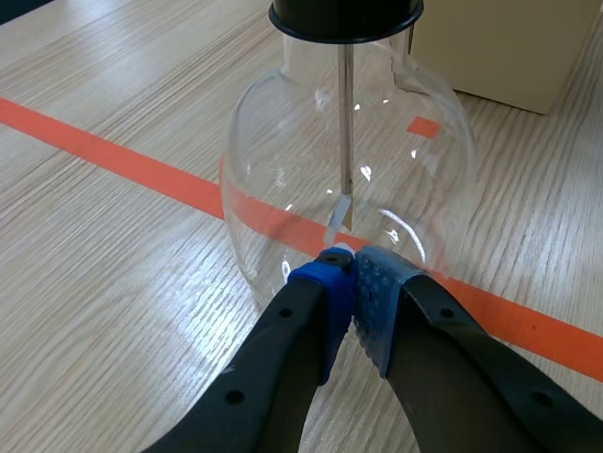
**Question:** distance camera the spot at pixel <285, 377>
Report lengths in inches. Tell me briefly.
**Answer:** It's about 2.9 in away.

**Question:** Estimate the camera's range to the spot at pixel <113, 140>. Report lengths in inches. Tell me briefly.
**Answer:** Estimated at 10.9 in.

**Question:** From the viewpoint of this shot, is the spot at pixel <219, 206> under 20 in away?
**Answer:** Yes

**Question:** Which is at a greater distance from the camera, the spot at pixel <153, 120> or the spot at pixel <108, 229>? Tell me briefly.
**Answer:** The spot at pixel <153, 120> is the farther one.

**Question:** what is distance of the spot at pixel <527, 296> to the camera
Report lengths in inches. Tell me briefly.
**Answer:** About 7.2 in.

**Question:** How far is it from the spot at pixel <108, 229> over to the spot at pixel <174, 397>? Report lengths in inches. Tell me briefly.
**Answer:** It comes to 4.0 in.

